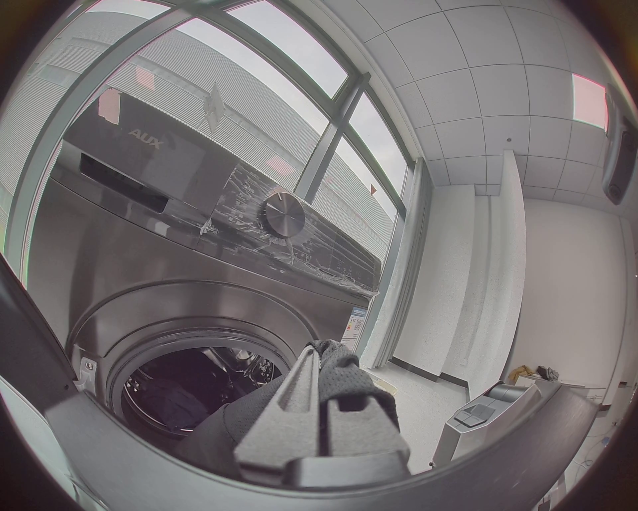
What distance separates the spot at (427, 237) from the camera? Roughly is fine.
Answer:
I'd say 228 cm.
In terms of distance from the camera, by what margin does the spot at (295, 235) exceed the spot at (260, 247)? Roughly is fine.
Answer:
That's about 3 cm.
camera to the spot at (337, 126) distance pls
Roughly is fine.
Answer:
The depth is 112 cm.
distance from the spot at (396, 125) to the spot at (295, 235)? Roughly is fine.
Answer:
Roughly 241 cm.
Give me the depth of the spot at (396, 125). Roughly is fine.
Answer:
The depth is 173 cm.
